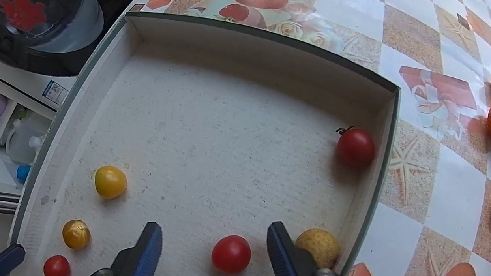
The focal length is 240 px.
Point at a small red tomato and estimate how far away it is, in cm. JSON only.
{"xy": [231, 252], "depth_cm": 12.1}
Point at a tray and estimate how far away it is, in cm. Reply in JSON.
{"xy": [220, 121], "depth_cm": 15.6}
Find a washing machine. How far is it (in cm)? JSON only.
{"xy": [38, 6], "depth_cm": 33.7}
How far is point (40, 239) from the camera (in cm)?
17.1
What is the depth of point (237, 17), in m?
0.177
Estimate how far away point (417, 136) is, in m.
0.125
